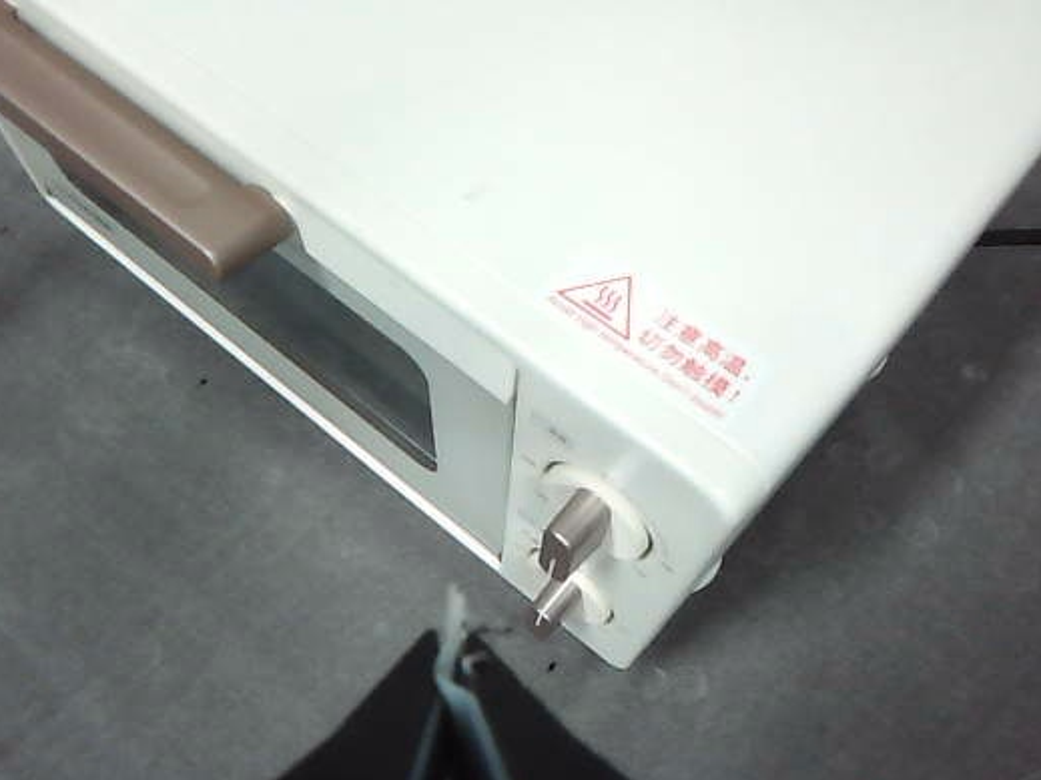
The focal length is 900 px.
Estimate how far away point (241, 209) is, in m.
0.250
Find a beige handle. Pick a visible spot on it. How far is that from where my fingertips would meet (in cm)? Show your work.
Where the fingertips would meet: pixel (452, 652), depth ≈ 13.4 cm
Beige handle: pixel (217, 221), depth ≈ 24.8 cm
Ahead = object depth - fingertip depth = 24.8 - 13.4 = 11.4 cm
Right of the fingertips ≈ -6.4 cm
Down from the fingertips ≈ -9.6 cm
Straight-line distance = √(ahead² + right² + down²) = √(11.4² + (-6.4)² + (-9.6)²) = 16.2 cm
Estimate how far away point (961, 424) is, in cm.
42.8
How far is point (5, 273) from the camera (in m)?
0.467
